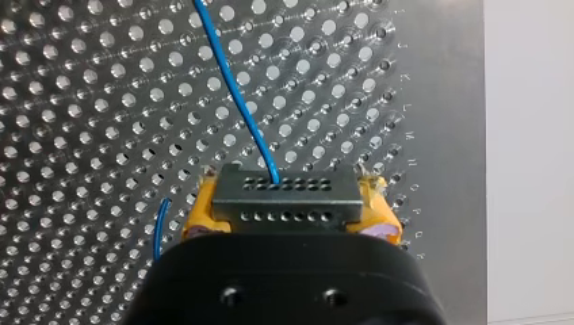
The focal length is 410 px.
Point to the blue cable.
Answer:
(237, 95)

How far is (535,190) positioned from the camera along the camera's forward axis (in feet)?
1.162

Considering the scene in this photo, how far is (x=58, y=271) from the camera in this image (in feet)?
1.123

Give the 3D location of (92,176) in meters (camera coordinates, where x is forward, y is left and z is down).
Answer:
(0.309, 0.148, 0.002)

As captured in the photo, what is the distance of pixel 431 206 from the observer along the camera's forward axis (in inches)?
13.00

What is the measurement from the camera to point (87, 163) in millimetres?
301

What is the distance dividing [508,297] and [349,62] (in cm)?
28.2

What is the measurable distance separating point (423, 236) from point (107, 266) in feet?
0.866

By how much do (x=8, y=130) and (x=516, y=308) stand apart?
0.468 m

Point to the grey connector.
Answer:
(284, 199)

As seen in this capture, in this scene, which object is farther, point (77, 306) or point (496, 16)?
point (77, 306)

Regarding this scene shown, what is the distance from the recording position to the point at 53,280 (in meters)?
0.346

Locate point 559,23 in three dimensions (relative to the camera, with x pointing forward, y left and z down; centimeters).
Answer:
(29.7, -19.8, -11.0)

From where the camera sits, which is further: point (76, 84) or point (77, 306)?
point (77, 306)

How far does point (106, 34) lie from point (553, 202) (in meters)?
0.380

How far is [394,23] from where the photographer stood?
276mm

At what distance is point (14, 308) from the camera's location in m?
0.359

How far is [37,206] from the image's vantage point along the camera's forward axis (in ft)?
1.039
